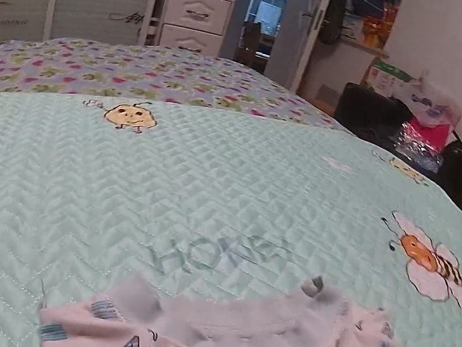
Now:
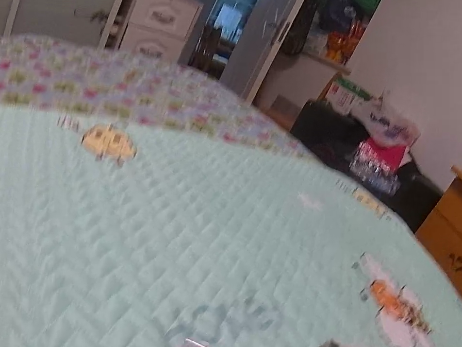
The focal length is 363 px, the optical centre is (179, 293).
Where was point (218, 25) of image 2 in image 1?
[257, 22]
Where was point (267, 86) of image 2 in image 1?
[310, 76]
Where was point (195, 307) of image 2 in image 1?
[195, 239]
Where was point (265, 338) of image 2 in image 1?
[268, 269]
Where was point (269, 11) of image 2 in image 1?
[302, 1]
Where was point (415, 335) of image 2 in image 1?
[449, 287]
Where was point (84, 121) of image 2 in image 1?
[109, 101]
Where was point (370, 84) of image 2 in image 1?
[409, 66]
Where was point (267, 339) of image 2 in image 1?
[269, 270]
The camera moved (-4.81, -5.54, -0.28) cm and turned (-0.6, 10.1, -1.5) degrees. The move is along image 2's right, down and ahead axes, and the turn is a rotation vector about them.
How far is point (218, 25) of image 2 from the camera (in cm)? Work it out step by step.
Match in image 1: (257, 22)
Lens distortion: too large to triangulate
Depth ≈ 362.3 cm
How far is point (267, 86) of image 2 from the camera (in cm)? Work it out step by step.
Match in image 1: (310, 76)
Lens distortion: too large to triangulate
Depth ≈ 237.9 cm
